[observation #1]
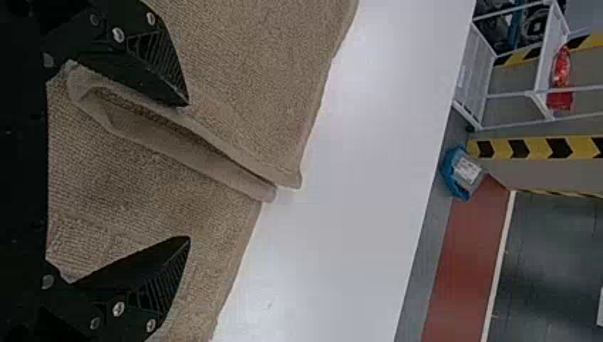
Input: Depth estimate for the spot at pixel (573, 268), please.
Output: 145.7 in
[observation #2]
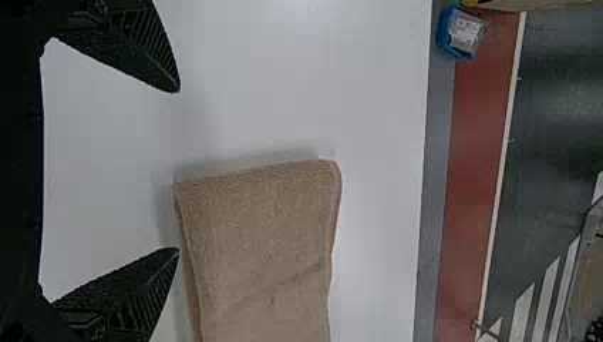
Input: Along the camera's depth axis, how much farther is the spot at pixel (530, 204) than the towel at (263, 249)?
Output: 116.8 in
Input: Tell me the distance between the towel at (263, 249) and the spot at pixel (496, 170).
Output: 112.9 in
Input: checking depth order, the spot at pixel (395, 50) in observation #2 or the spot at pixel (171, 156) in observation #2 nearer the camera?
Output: The spot at pixel (171, 156) in observation #2
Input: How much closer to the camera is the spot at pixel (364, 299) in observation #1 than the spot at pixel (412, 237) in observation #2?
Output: 7.0 in
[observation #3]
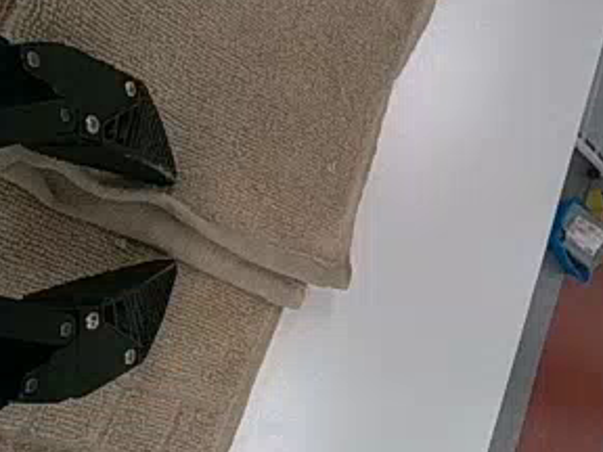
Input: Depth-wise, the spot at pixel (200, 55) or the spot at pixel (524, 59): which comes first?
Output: The spot at pixel (200, 55)
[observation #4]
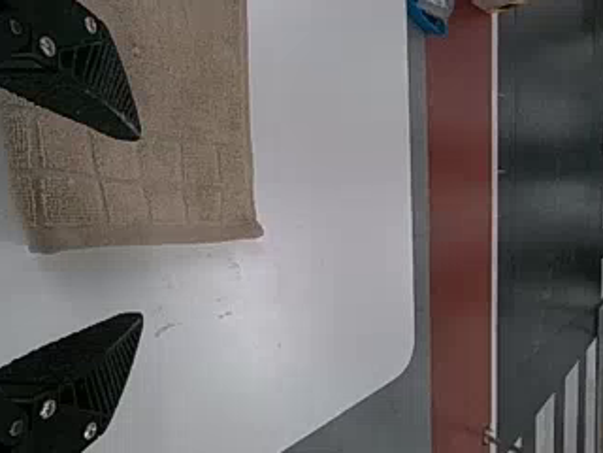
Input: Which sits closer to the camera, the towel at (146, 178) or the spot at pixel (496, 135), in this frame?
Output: The towel at (146, 178)
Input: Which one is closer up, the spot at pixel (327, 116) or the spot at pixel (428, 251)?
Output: The spot at pixel (327, 116)
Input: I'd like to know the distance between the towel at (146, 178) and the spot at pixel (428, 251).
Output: 82.3 in
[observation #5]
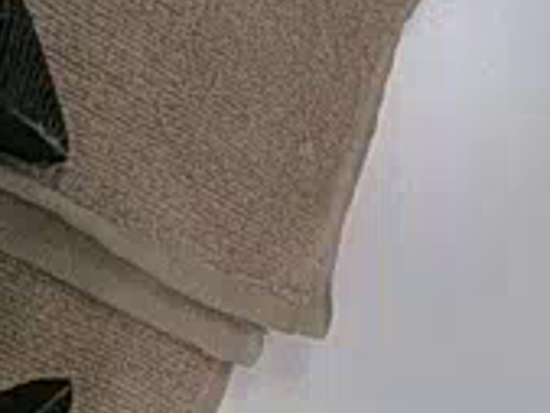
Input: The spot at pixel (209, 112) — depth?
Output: 8.8 in
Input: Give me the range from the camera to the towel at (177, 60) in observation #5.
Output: 8.6 in
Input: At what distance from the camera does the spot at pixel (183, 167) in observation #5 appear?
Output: 8.6 in
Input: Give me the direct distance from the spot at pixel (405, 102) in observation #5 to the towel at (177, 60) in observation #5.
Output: 4.3 in
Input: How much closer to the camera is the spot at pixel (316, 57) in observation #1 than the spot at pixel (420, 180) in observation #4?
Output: 72.8 in
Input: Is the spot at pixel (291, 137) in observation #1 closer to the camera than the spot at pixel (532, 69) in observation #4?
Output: Yes
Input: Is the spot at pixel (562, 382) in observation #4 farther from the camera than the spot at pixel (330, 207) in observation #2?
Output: Yes
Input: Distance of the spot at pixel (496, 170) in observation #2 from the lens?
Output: 103.1 in
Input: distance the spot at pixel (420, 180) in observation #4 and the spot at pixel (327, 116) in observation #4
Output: 72.0 in
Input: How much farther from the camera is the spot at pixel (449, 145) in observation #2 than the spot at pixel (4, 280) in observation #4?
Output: 74.5 in
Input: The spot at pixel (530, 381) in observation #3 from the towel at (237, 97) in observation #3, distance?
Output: 79.8 in
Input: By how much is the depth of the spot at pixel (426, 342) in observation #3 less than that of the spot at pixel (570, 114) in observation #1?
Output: 51.9 in
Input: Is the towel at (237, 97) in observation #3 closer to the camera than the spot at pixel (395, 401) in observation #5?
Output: Yes
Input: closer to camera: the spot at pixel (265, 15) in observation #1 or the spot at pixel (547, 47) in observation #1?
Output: The spot at pixel (265, 15) in observation #1
